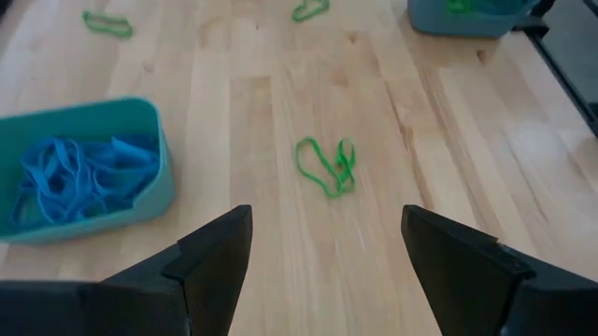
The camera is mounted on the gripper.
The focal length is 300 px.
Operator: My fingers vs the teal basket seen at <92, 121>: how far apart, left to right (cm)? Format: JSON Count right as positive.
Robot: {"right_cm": -20.0}
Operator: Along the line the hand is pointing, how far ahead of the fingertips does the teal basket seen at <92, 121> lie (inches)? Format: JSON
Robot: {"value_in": 6.8}
